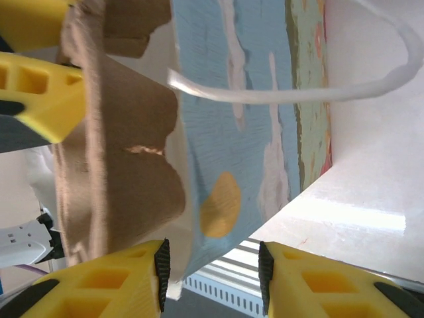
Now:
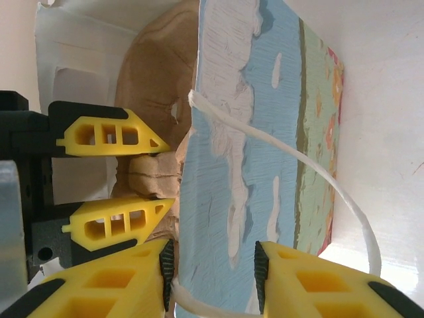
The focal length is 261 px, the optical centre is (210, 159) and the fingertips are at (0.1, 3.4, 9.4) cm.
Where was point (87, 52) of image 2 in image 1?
out of view
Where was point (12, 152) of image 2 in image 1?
out of view
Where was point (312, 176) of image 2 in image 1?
[306, 74]
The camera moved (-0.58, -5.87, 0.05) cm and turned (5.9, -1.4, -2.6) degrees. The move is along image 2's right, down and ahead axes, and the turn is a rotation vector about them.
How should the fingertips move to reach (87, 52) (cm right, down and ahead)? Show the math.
In image 1: out of view, so can't triangulate
Estimated depth ~ 18.0 cm
Right of the camera = (x - centre x) * depth / focal length = (87 - 210) * 18.0 / 261 = -8.5 cm
Down from the camera = (y - centre y) * depth / focal length = (52 - 159) * 18.0 / 261 = -7.4 cm
Offset = (right, down, depth) - fingertips = (-8.5, -7.4, 18.0) - (0.1, 3.4, 9.4) = (-8.6, -10.8, 8.6) cm
Between the fingers? no
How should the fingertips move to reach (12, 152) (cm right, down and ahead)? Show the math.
In image 1: out of view, so can't triangulate
Estimated depth ~ 11.5 cm
Right of the camera ~ -8.9 cm
Down from the camera ~ -0.3 cm
Offset = (right, down, depth) - fingertips = (-8.9, -0.3, 11.5) - (0.1, 3.4, 9.4) = (-9.0, -3.7, 2.1) cm
Between the fingers? no
